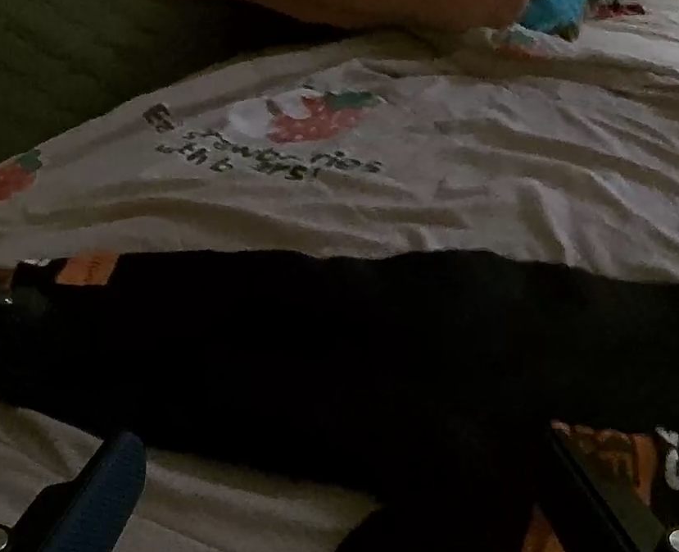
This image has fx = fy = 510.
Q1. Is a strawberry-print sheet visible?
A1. Yes

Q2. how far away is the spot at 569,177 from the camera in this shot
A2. Approximately 13.6 inches

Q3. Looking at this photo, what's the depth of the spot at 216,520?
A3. Approximately 7.1 inches

